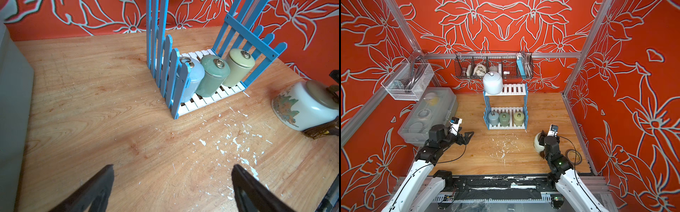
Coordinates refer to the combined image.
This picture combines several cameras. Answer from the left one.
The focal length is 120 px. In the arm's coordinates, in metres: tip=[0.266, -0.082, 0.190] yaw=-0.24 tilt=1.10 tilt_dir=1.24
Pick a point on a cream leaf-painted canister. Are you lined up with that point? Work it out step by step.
Cream leaf-painted canister: at (302, 108)
Going straight down, the gripper lands at: (155, 183)
Gap right in the image ≈ 0.394 m
Gap up in the image ≈ 0.168 m
Image right, in the arm's axes = (cos(yaw), sin(yaw)) = (cos(-0.24), sin(-0.24)) = (0.971, -0.238)
Image up, in the arm's axes = (-sin(yaw), cos(yaw)) = (0.238, 0.971)
Move = gap right × image right + gap up × image up = 0.394 × (0.971, -0.238) + 0.168 × (0.238, 0.971) = (0.423, 0.069) m
Goal = tip + move = (0.266, -0.082) + (0.423, 0.069) = (0.689, -0.013) m
Distance to move = √(0.423² + 0.069²) = 0.429 m
Lined up (within 0.02 m)? 0.429 ≥ 0.02, so no
